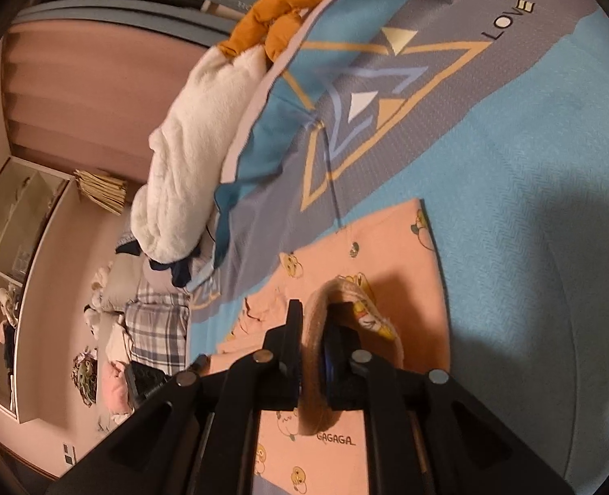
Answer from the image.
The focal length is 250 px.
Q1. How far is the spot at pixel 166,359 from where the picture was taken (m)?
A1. 0.777 m

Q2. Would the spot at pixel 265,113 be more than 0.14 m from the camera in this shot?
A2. yes

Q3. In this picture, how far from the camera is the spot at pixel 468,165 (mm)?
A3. 106 mm

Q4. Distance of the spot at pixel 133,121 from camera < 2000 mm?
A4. yes

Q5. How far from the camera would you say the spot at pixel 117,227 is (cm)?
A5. 137.8 cm

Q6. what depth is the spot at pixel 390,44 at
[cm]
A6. 17.2 cm

